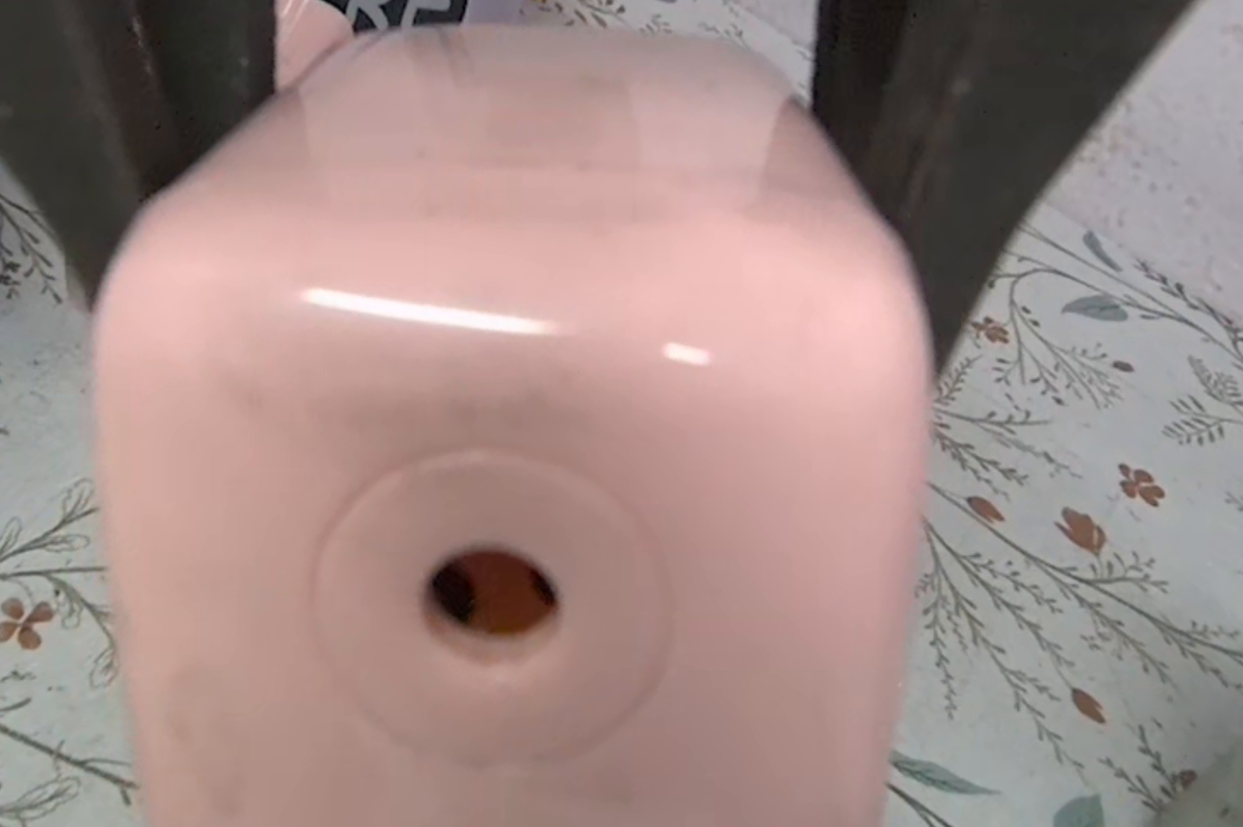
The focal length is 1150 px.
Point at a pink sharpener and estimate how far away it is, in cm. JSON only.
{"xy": [517, 351], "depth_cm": 6.6}
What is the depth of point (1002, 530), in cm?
35.0
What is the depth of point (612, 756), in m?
0.075
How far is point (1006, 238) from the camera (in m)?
0.083
